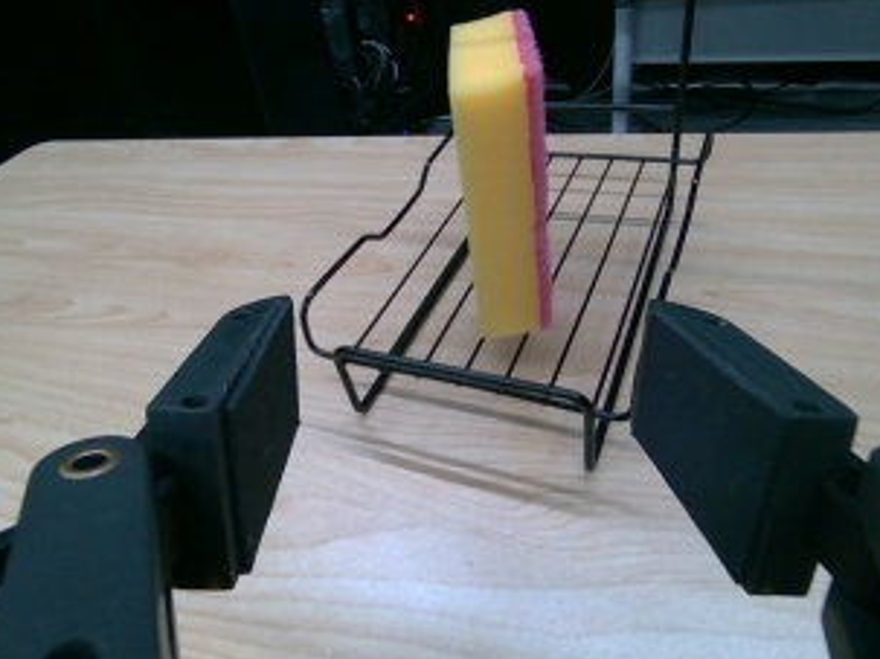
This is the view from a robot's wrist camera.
the sponge width across ... 1.1 in.
approx. length of the sponge ... 4.8 in.
distance from camera to the sponge ... 8.4 in.
